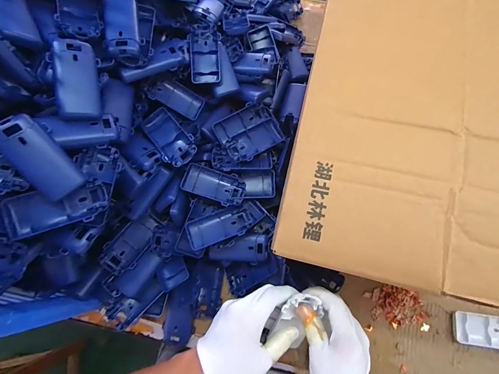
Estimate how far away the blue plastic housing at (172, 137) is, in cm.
42.0
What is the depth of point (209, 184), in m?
0.43
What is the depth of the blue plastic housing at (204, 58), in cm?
45.6
